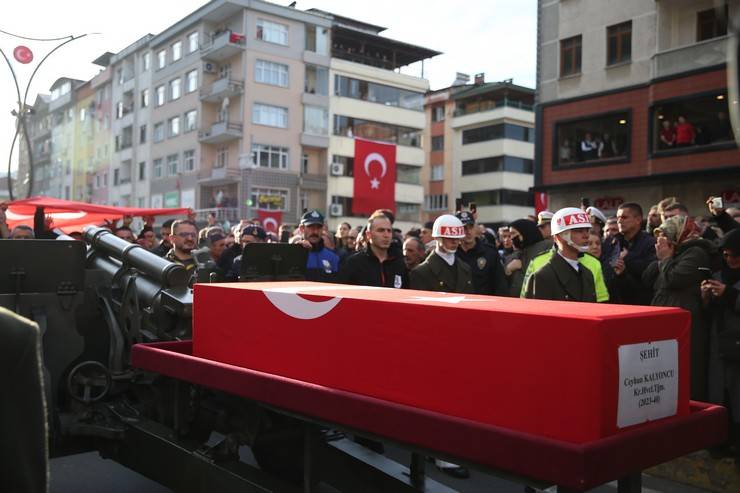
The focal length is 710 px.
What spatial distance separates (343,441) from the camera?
3.65 metres

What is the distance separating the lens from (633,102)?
24.3m

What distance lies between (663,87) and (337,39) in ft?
102

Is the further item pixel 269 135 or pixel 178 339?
pixel 269 135

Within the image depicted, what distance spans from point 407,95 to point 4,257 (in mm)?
48998

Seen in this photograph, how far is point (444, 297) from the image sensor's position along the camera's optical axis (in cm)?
297

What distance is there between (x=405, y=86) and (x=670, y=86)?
99.2 ft

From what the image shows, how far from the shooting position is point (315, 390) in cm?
286

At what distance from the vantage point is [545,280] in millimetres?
5234

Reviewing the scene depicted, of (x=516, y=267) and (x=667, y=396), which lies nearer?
(x=667, y=396)

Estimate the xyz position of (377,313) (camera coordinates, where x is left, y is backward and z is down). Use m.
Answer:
(-0.03, -2.75, 0.26)

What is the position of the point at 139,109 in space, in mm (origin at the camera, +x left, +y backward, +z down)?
(18320, -56594, -10889)

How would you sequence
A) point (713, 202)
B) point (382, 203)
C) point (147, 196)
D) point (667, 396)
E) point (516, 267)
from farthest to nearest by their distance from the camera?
point (147, 196)
point (382, 203)
point (516, 267)
point (713, 202)
point (667, 396)

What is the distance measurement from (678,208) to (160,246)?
6.84 m

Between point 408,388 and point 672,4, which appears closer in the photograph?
point 408,388

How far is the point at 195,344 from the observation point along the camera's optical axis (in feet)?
12.4

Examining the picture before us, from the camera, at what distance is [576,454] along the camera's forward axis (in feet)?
6.68

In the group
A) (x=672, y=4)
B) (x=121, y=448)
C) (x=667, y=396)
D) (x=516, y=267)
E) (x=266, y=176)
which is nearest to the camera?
(x=667, y=396)

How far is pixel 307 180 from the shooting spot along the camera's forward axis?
46.9 meters

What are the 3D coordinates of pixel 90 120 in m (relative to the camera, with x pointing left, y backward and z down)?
(26.25, -66.88, -11.83)

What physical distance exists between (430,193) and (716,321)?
54307 mm

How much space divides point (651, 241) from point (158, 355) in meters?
5.28

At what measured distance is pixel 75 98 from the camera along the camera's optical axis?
72062 mm
